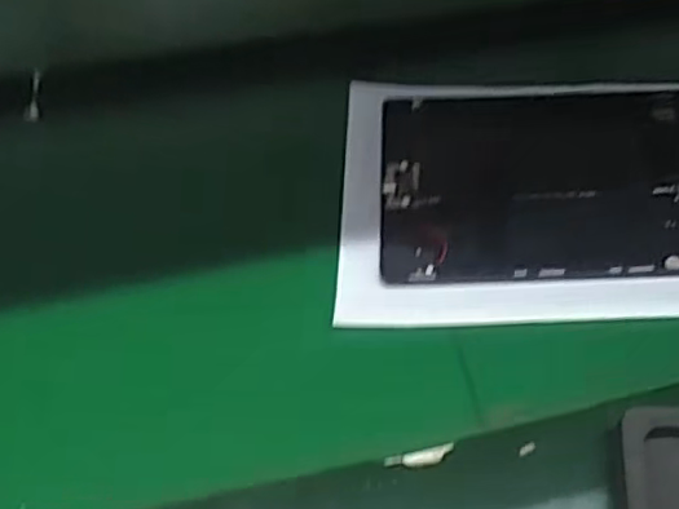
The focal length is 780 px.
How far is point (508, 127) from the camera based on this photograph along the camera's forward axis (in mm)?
498

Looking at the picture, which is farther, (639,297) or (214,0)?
(214,0)

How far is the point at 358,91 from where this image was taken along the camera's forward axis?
1.763ft

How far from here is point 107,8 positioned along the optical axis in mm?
937

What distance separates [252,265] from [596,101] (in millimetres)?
250

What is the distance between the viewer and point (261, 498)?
34.6cm

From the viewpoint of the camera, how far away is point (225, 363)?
0.512 metres

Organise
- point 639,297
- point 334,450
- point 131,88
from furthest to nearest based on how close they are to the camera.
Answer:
point 131,88
point 334,450
point 639,297

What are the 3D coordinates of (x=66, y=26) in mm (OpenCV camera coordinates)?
(-285, -242, 941)

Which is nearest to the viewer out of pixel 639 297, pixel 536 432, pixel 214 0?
pixel 536 432

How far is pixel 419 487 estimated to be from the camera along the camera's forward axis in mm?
342

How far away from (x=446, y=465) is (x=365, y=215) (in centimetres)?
16.4

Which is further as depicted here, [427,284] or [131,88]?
[131,88]

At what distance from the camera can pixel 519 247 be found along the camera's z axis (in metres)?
0.429

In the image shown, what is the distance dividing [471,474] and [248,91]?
31.4 centimetres

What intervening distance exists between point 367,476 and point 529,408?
85mm

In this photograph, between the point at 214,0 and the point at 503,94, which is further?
the point at 214,0

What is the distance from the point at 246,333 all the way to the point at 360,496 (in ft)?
0.643

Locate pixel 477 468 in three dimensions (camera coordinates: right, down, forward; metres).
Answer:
(0.063, 0.098, 0.345)

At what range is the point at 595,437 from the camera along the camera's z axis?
1.136 feet

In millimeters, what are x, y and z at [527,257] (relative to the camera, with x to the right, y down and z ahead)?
(104, 2, 422)

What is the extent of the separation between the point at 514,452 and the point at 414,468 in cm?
4.6

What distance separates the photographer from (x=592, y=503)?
1.074ft
